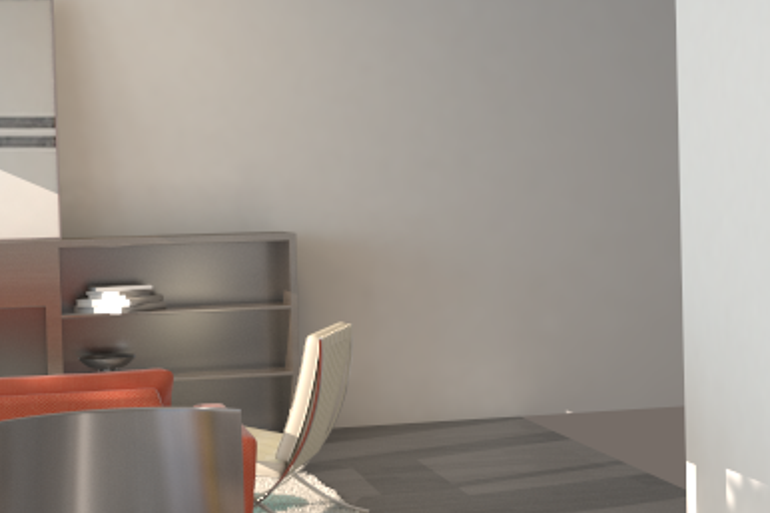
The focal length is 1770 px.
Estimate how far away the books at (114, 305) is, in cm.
954.2
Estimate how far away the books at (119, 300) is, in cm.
954.0
